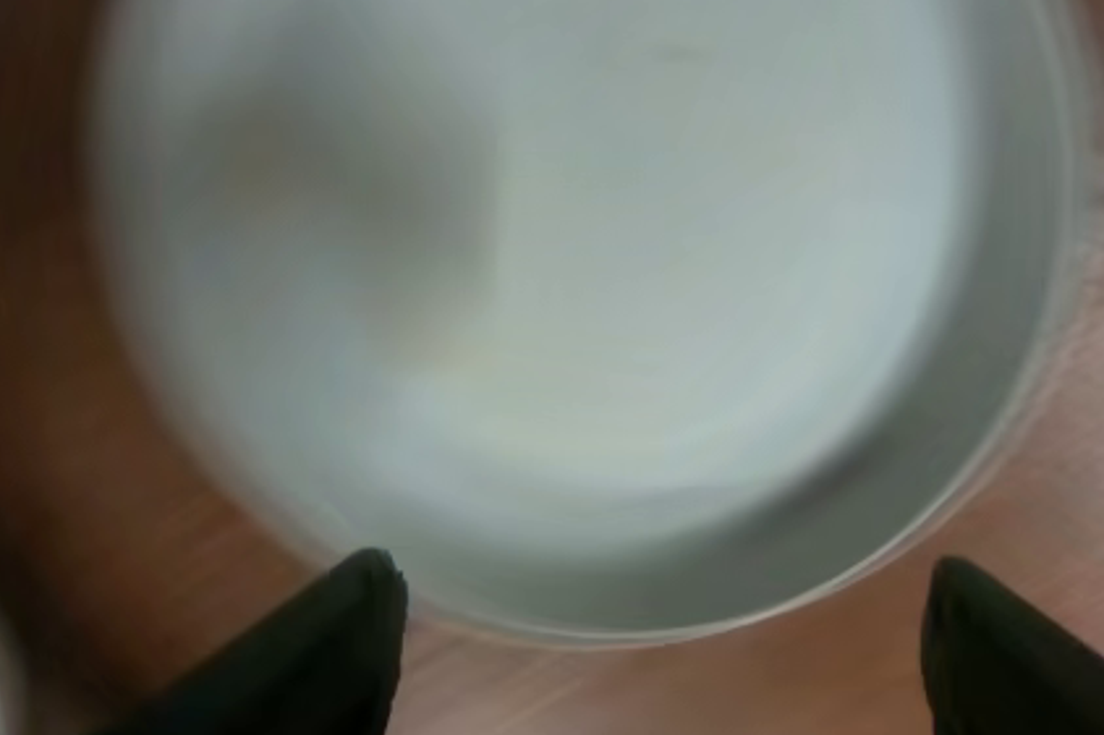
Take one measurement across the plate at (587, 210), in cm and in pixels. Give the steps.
Actual size ≈ 22.9 cm
Opposite edges: (100, 231), (1086, 231)
Size in the image = 1086 − 100 = 986 px
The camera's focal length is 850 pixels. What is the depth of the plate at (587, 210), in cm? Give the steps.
Distance = focal length × actual size / size in the image = 850 × 22.9 / 986 = 19.7 cm
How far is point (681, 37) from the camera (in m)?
0.175
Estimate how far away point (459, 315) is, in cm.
19.4
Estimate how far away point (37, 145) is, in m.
0.201
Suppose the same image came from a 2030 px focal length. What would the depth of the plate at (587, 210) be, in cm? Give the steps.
Distance = focal length × actual size / size in the image = 2030 × 22.9 / 986 = 47.1 cm
